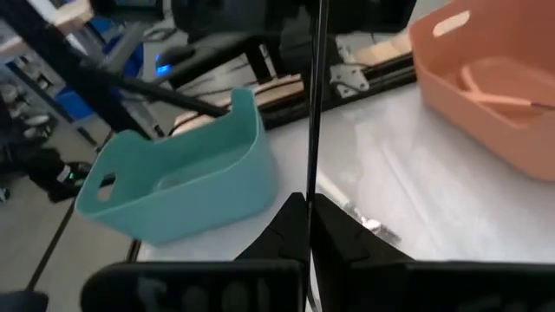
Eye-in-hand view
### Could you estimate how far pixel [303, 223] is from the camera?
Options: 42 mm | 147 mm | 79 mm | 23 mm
79 mm

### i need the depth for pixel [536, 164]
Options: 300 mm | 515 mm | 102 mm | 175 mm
300 mm

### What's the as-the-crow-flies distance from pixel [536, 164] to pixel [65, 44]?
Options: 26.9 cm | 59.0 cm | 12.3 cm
59.0 cm

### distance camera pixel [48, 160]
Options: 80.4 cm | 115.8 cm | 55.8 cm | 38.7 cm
55.8 cm

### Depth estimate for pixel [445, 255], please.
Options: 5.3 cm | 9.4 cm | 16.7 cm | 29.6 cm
29.6 cm

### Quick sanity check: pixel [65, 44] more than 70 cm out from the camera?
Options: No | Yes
No

